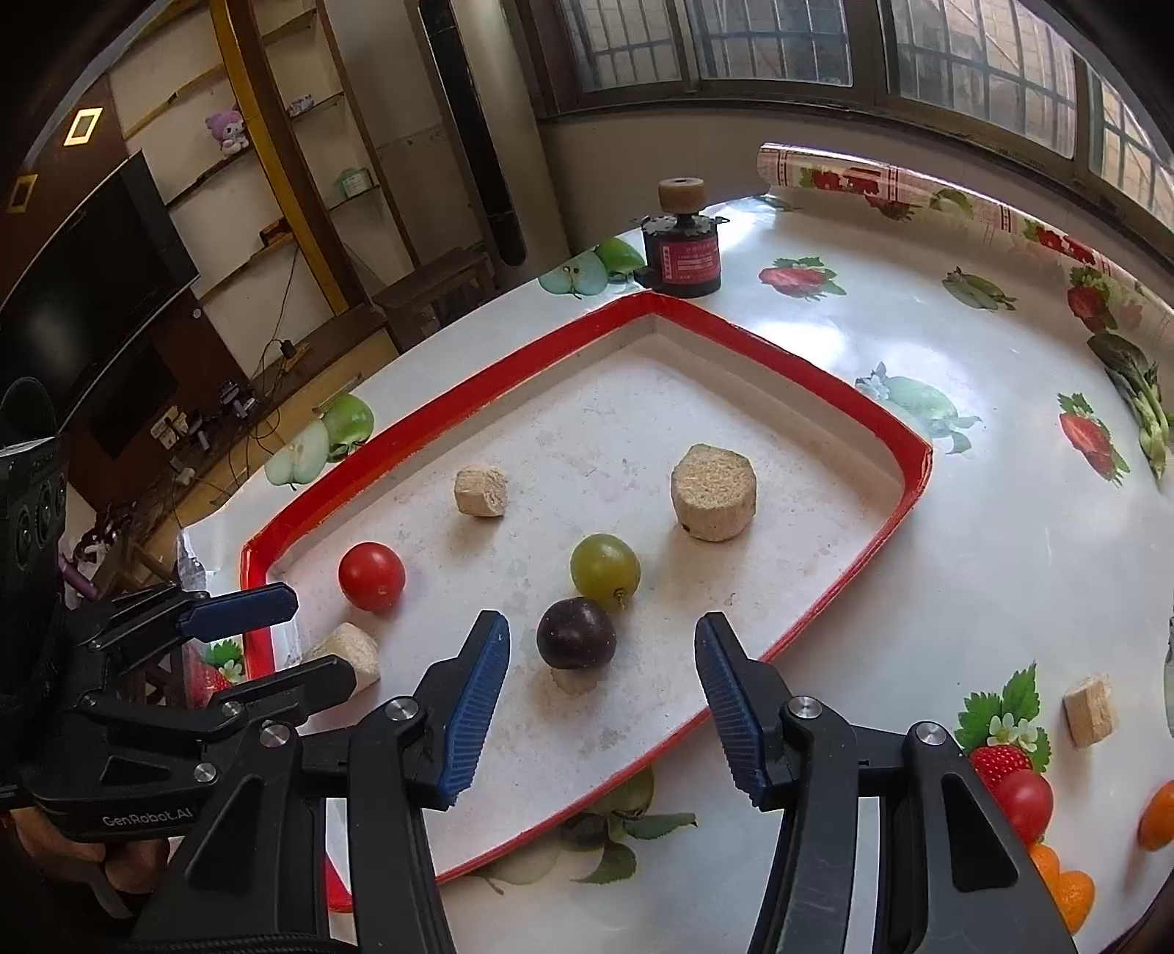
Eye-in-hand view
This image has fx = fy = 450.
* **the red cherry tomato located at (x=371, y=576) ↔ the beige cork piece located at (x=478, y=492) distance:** 0.06 metres
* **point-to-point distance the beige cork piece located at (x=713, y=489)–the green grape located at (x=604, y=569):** 0.05 metres
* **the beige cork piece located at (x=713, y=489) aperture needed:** 0.03 metres
